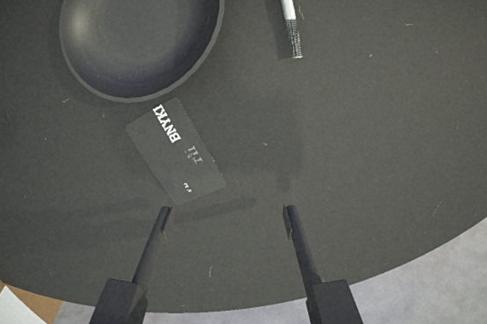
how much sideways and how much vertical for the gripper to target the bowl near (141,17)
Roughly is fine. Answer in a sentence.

That's 6 centimetres left and 15 centimetres up.

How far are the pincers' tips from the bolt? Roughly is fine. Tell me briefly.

About 15 centimetres straight-line.

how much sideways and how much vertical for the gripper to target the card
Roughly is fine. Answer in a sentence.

Jog 4 centimetres left and 4 centimetres up.

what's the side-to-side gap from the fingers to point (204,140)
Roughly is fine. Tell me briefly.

Looks like 2 centimetres left.

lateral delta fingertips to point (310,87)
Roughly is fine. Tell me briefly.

Approximately 6 centimetres right.

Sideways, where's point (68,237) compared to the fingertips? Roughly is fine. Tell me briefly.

Best guess: 22 centimetres left.

